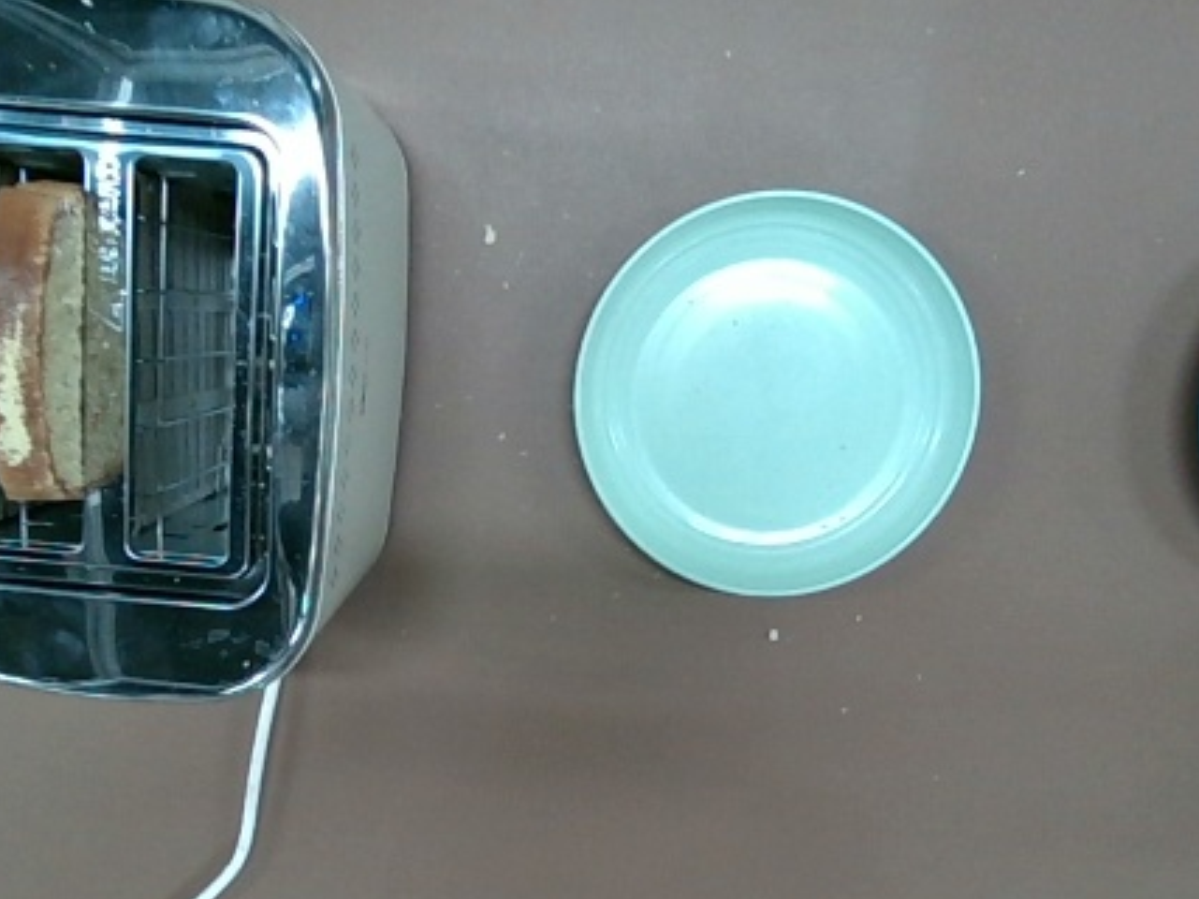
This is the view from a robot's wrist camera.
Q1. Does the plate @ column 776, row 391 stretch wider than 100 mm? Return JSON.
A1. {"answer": true}

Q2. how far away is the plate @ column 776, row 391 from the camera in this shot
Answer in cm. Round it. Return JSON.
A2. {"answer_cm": 55}

